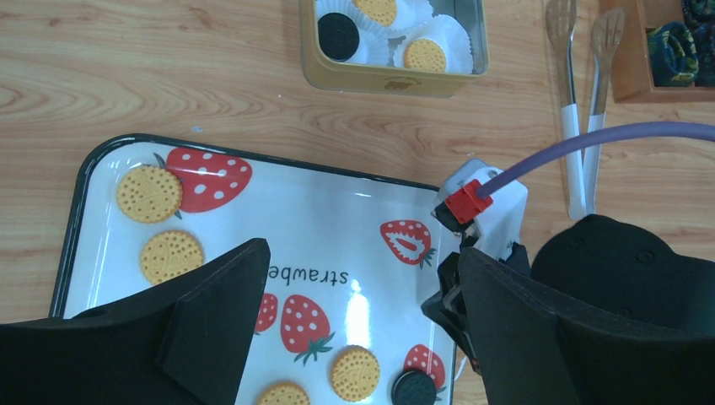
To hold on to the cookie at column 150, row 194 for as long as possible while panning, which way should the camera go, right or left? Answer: Left.
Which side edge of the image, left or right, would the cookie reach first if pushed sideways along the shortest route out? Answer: Left.
